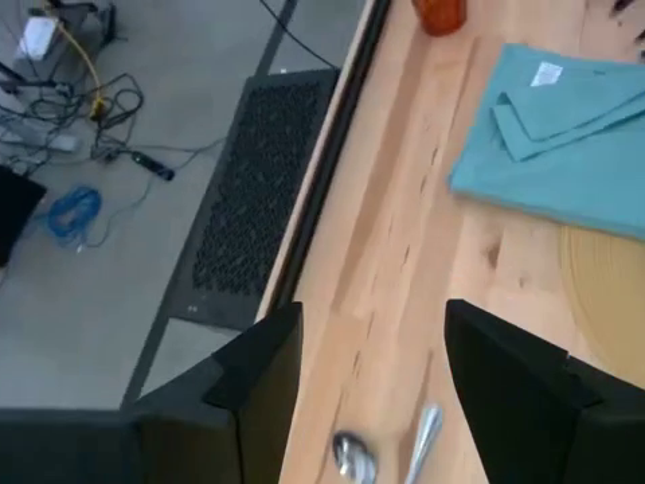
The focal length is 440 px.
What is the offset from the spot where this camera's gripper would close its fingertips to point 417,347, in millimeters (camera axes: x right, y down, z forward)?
(89, 94, 357)

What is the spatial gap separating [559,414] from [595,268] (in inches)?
17.13

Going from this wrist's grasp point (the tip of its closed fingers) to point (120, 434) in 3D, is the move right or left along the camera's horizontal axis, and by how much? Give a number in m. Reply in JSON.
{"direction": "left", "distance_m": 0.030}

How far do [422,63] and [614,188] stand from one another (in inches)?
12.00

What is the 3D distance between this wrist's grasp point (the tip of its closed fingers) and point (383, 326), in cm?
39.2

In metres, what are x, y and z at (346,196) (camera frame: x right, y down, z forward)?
(0.031, -0.059, 0.572)

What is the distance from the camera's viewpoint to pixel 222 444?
5.2 cm

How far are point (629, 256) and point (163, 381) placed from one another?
147.9 centimetres

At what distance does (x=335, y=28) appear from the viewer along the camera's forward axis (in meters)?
1.86

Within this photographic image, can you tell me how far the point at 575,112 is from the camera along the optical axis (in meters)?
0.47

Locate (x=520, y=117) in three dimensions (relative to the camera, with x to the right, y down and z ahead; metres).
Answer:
(0.231, -0.144, 0.496)

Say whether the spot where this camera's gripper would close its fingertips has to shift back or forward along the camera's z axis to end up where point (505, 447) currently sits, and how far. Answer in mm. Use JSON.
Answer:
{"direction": "back", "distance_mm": 32}

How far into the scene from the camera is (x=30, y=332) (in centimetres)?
189.6

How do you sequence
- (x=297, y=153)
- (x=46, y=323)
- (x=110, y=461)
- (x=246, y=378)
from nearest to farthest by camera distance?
1. (x=110, y=461)
2. (x=246, y=378)
3. (x=297, y=153)
4. (x=46, y=323)

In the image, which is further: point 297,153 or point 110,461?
point 297,153

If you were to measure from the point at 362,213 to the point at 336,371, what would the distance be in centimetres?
19.7

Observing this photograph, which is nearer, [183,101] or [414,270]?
[414,270]

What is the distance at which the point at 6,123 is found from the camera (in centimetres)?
221.1

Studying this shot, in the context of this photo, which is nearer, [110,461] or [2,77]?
[110,461]

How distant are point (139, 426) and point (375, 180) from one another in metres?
0.54

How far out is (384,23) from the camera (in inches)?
25.85

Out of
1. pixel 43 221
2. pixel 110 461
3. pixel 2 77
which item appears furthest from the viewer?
pixel 2 77

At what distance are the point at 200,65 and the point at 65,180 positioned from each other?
2.908 feet

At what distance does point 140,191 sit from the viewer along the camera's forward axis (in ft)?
6.39

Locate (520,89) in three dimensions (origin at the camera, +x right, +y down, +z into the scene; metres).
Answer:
(0.242, -0.186, 0.521)

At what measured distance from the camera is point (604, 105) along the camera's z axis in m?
0.46

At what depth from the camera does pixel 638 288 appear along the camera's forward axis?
40.1 centimetres
